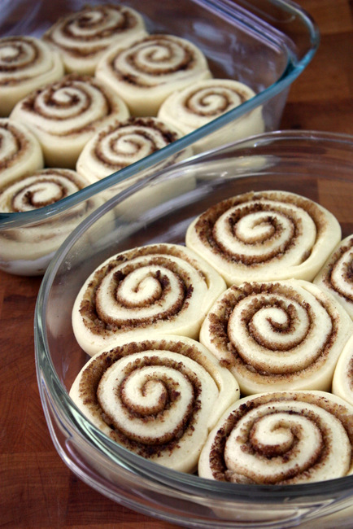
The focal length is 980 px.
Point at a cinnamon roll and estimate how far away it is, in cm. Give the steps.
Location: (156, 397)
Edge pixels: (73, 384), (224, 408)
Apparent span = √((224 - 73)² + (408 - 384)²) = 153 px
Real span ≈ 7.5 cm
Depth = focal length · real span / apparent span = 980 · 7.5 / 153 = 48.0 cm
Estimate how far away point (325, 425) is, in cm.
46.1
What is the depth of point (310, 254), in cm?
54.4
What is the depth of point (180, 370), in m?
0.493
